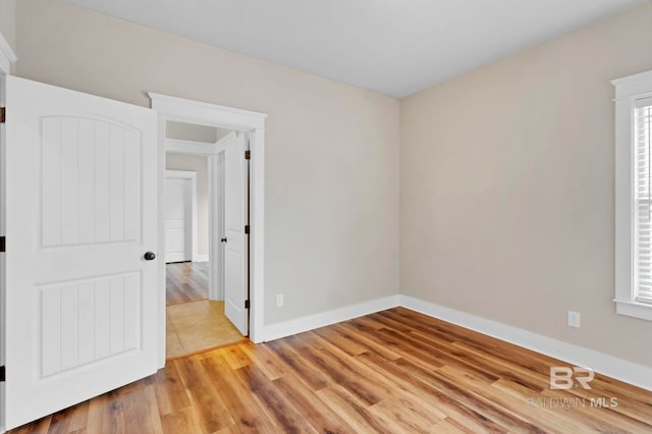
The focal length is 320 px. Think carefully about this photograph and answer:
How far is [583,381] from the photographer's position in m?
2.39

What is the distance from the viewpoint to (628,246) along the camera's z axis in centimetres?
237

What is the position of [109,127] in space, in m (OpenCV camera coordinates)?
(-1.52, -0.63, 2.23)

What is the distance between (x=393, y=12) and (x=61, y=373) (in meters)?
3.39

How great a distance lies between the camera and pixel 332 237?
12.1ft

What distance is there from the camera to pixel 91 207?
2.16m

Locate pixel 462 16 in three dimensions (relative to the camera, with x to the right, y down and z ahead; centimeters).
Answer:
(105, -154, 245)

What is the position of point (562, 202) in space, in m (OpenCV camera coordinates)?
(2.04, -0.13, 2.73)

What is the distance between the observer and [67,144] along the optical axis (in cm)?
205

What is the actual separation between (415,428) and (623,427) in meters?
1.24

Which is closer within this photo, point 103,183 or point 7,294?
point 7,294

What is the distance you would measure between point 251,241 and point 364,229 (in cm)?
148

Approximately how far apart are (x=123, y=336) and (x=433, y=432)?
7.16 ft

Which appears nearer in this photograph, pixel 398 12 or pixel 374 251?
pixel 398 12

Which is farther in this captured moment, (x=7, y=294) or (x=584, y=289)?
(x=584, y=289)

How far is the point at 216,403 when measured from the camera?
84.3 inches

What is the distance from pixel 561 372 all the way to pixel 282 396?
86.7 inches

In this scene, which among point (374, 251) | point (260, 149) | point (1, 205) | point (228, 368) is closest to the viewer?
point (1, 205)

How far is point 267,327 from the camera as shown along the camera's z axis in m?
3.20

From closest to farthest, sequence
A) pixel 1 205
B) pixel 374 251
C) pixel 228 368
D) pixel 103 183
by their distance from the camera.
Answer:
pixel 1 205 < pixel 103 183 < pixel 228 368 < pixel 374 251

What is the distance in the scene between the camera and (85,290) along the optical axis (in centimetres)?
213

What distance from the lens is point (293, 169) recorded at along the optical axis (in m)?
3.38

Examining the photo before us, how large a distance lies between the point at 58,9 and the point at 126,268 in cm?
190
